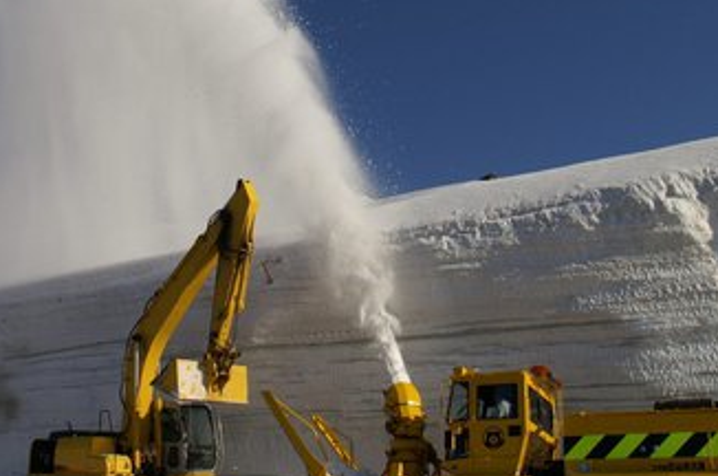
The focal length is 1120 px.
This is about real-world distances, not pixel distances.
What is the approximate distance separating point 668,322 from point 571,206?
1926 mm

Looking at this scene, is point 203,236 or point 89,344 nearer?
point 203,236

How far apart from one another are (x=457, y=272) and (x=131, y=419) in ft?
15.2

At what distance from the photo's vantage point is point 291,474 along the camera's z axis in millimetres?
14924

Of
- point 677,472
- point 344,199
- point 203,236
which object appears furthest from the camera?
point 344,199

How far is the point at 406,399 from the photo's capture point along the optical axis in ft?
38.6

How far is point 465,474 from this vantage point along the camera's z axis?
10926mm

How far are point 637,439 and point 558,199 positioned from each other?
4955 millimetres

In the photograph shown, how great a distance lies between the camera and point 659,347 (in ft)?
44.9

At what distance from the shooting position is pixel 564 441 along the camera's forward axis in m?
10.8

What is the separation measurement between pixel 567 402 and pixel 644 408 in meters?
0.87

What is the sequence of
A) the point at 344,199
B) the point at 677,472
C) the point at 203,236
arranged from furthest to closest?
the point at 344,199
the point at 203,236
the point at 677,472

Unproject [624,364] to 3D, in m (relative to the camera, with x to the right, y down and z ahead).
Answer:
(3.11, 1.48, 13.77)

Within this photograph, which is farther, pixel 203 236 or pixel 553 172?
pixel 553 172

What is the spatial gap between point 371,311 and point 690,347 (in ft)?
13.1

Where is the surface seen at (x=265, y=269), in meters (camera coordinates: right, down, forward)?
(-1.31, 0.44, 15.67)

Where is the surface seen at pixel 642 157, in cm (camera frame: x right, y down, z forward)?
(395, -114, 1610)

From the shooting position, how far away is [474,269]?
1479 cm

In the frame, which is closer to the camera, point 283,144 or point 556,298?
point 556,298

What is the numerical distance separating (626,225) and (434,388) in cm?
314

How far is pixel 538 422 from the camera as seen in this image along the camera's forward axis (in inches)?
440

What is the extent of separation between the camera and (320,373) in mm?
15290

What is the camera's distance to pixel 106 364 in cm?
1687
